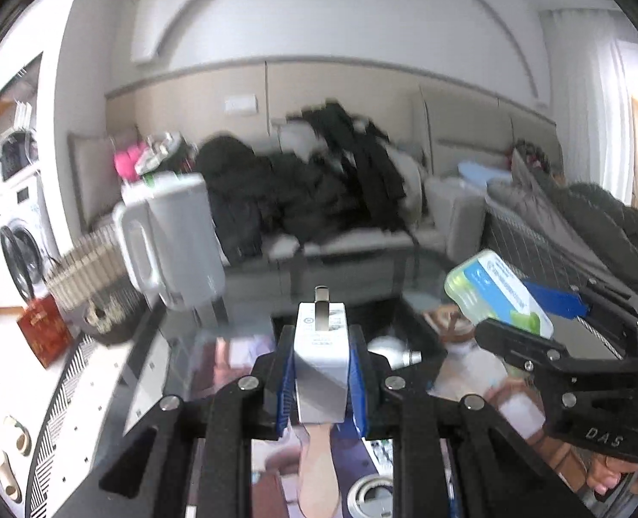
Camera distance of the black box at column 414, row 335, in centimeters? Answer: about 30.2 cm
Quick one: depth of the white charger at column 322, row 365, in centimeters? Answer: about 10.1 cm
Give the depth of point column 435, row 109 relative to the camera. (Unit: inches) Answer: about 50.2 in
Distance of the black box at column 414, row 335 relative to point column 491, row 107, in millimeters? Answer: about 1964 mm
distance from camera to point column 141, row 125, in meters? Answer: about 1.112 m
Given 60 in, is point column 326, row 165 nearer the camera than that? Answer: yes
